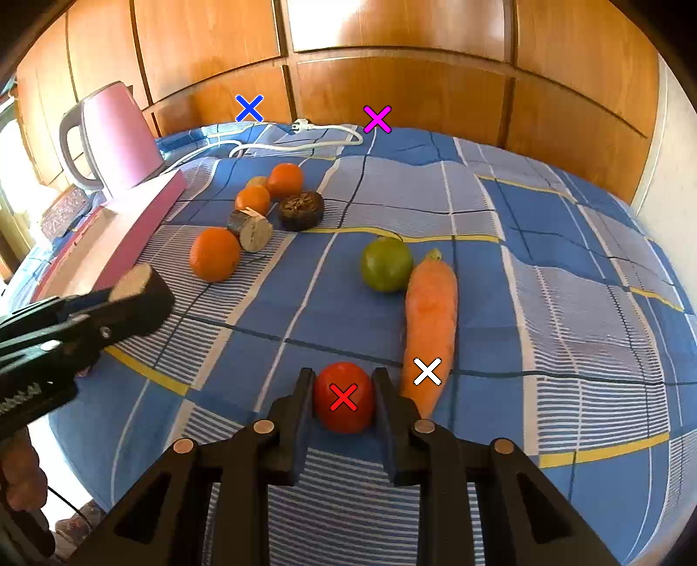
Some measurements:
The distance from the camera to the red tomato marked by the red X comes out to 10.0 centimeters.
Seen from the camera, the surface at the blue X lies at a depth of 40.1 centimeters.
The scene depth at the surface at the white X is 11.1 centimeters.
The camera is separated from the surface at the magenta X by 38.7 centimeters.
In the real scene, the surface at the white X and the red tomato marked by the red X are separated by 3.9 centimeters, point to point.
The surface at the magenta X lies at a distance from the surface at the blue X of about 25.1 centimeters.
